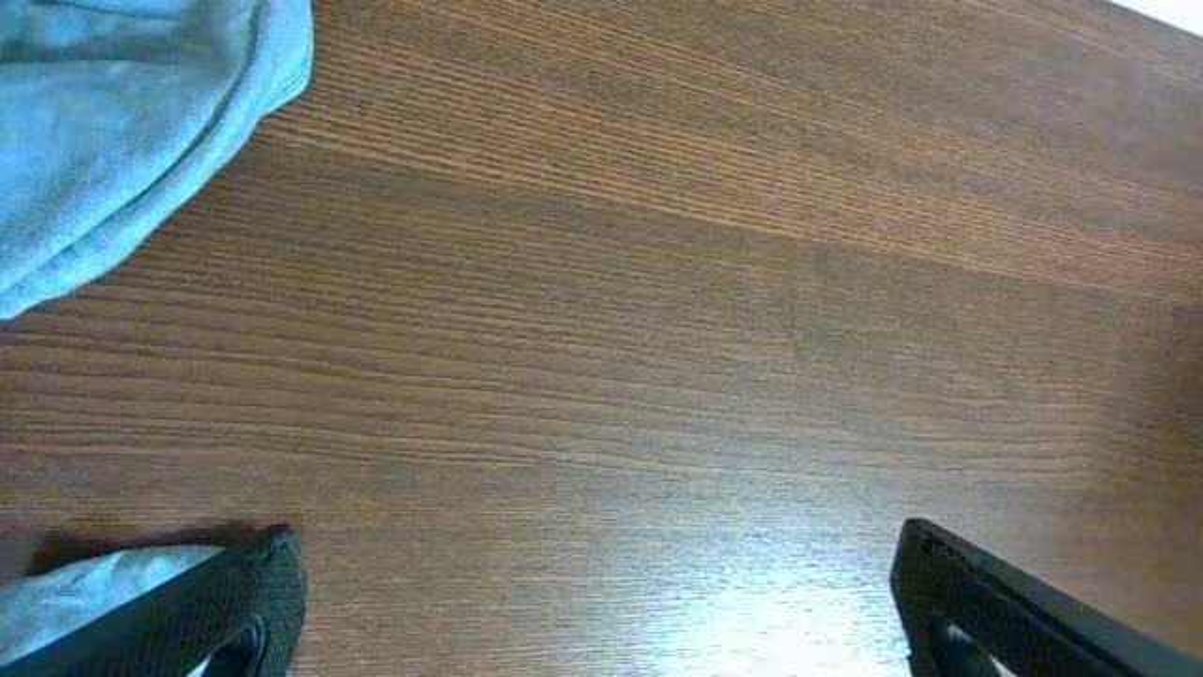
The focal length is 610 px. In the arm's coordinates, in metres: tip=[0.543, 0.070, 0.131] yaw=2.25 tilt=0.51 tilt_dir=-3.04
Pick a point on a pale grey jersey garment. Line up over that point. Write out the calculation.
Pale grey jersey garment: at (143, 81)
Going straight down, the gripper lands at: (491, 417)
Error right in the picture ≈ -0.101 m
Error up in the picture ≈ 0.103 m
Picture right, in the arm's axes = (cos(yaw), sin(yaw)) = (cos(2.25), sin(2.25)) = (-0.628, 0.778)
Picture up, in the arm's axes = (-sin(yaw), cos(yaw)) = (-0.778, -0.628)
Move = error right × picture right + error up × picture up = -0.101 × (-0.628, 0.778) + 0.103 × (-0.778, -0.628) = (-0.017, -0.143) m
New position = tip + move = (0.543, 0.070) + (-0.017, -0.143) = (0.526, -0.073) m
Distance to move = √((-0.017)² + (-0.143)²) = 0.144 m
Lined up to begin with (within 0.02 m)? 0.144 ≥ 0.02, so no
